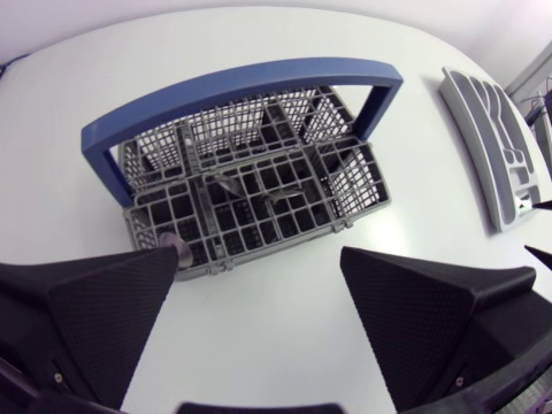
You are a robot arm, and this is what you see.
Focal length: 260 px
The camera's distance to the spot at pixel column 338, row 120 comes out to twenty-five centimetres.
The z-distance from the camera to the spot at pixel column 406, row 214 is thirty-five centimetres.
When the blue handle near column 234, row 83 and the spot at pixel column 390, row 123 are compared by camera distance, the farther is the spot at pixel column 390, row 123.
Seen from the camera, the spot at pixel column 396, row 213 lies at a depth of thirty-five centimetres.
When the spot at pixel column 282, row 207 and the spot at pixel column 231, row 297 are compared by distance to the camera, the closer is the spot at pixel column 282, row 207.
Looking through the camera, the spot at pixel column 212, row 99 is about eleven centimetres away.
